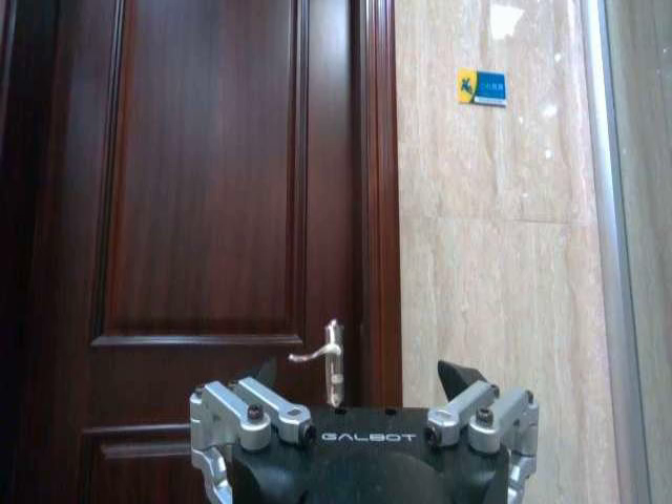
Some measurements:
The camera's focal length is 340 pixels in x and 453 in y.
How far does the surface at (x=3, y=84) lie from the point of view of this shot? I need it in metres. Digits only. 0.640
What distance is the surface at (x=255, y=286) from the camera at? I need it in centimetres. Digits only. 77.5
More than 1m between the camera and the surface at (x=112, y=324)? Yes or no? no
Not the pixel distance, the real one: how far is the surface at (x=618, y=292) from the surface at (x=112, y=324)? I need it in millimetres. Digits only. 1111
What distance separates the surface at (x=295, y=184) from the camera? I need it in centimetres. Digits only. 81.6
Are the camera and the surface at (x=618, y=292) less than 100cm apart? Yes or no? yes
